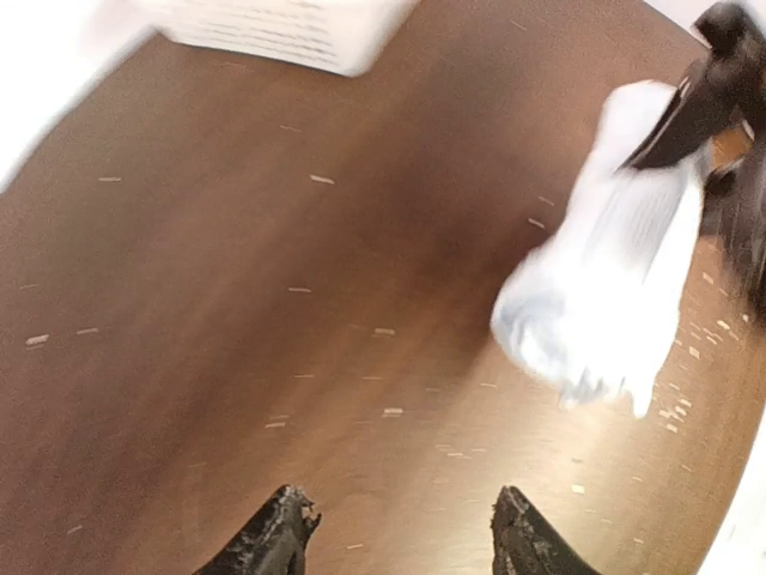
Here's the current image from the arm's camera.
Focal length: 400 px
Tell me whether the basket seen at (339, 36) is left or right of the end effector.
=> Left.
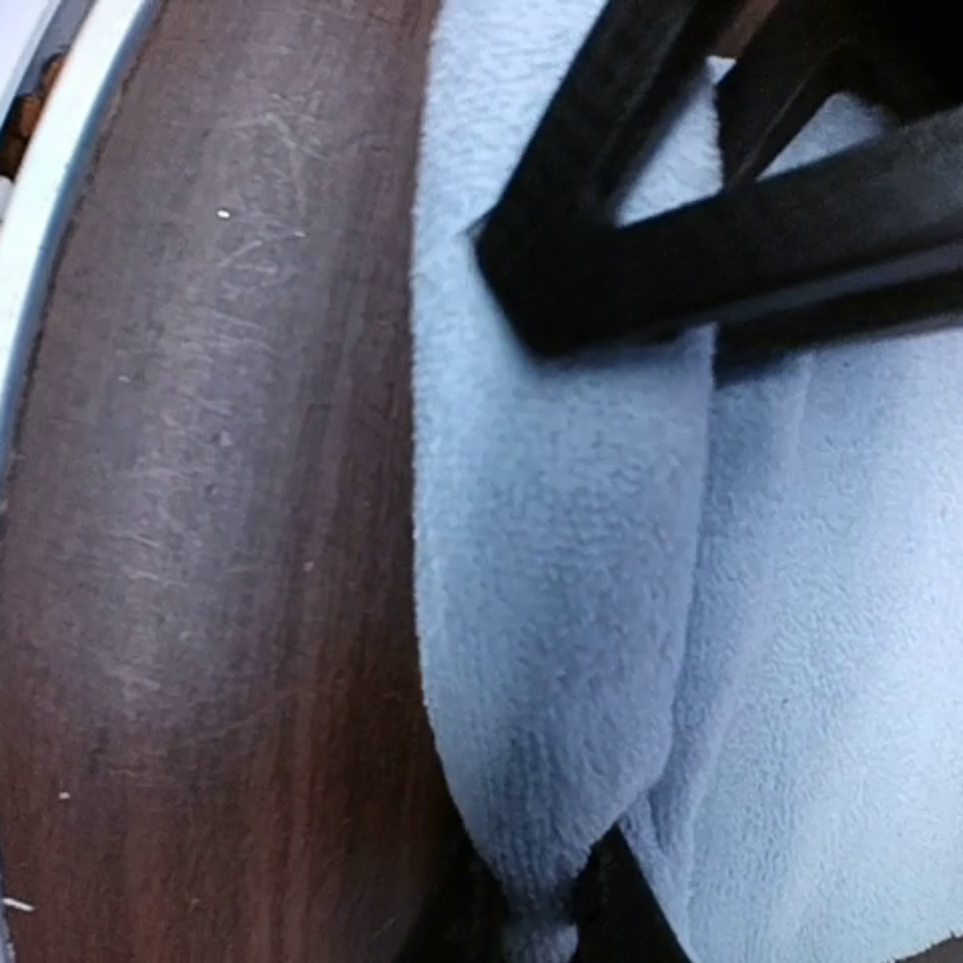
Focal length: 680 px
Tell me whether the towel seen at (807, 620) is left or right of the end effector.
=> Right.
